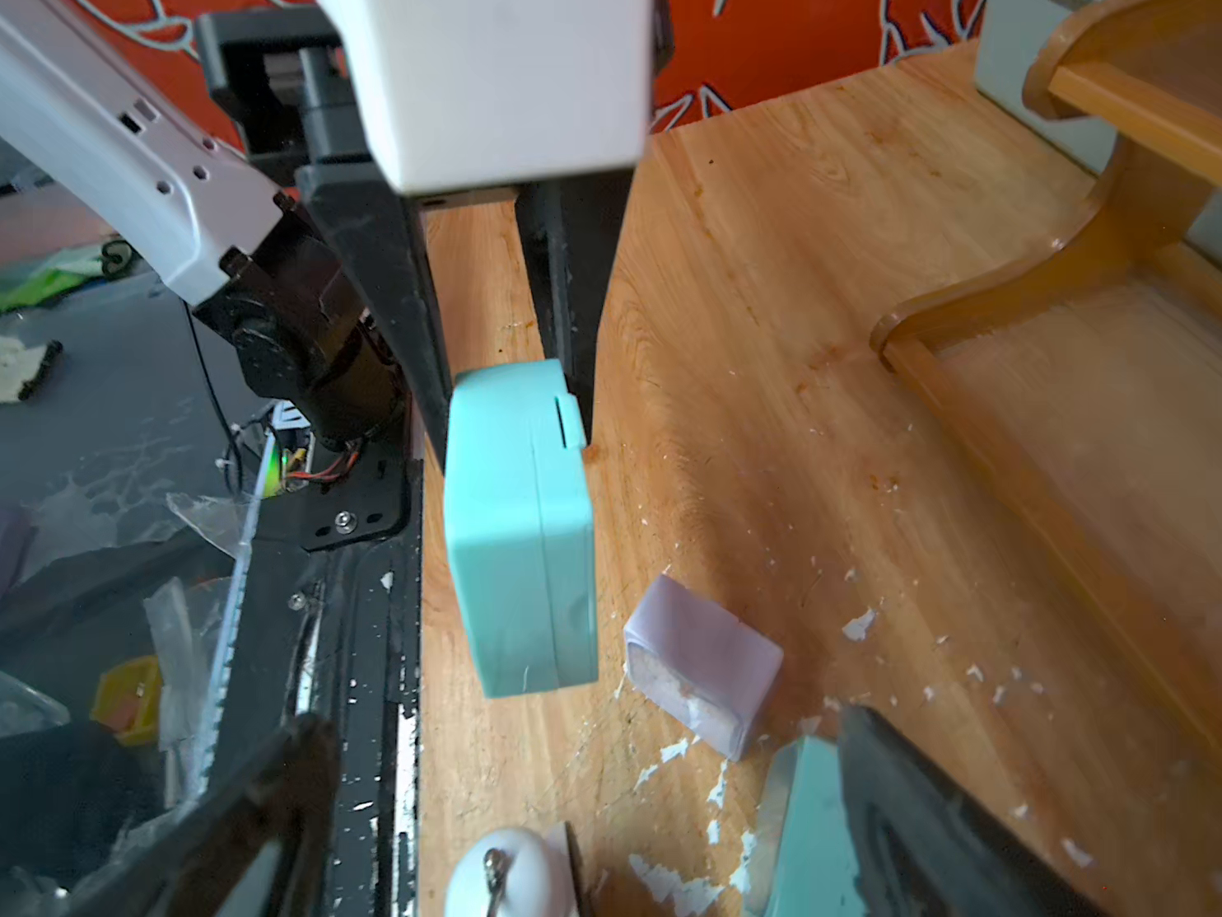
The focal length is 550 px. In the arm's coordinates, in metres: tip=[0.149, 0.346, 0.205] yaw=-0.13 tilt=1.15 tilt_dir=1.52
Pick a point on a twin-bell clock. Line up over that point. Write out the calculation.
Twin-bell clock: pixel (503, 877)
Where the gripper would land: (658, 842)
Error right in the picture ≈ -0.040 m
Error up in the picture ≈ -0.015 m
Picture right, in the arm's axes = (cos(yaw), sin(yaw)) = (cos(-0.13), sin(-0.13)) = (0.992, -0.130)
Picture up, in the arm's axes = (-sin(yaw), cos(yaw)) = (0.130, 0.992)
Move = error right · picture right + error up · picture up = -0.040 · (0.992, -0.130) + (-0.015) · (0.130, 0.992) = (-0.042, -0.010) m
Target = tip + move = (0.149, 0.346) + (-0.042, -0.010) = (0.107, 0.336) m
Length of the move = √((-0.042)² + (-0.010)²) = 0.043 m
Already lined up (within 0.02 m)? 0.043 ≥ 0.02, so no
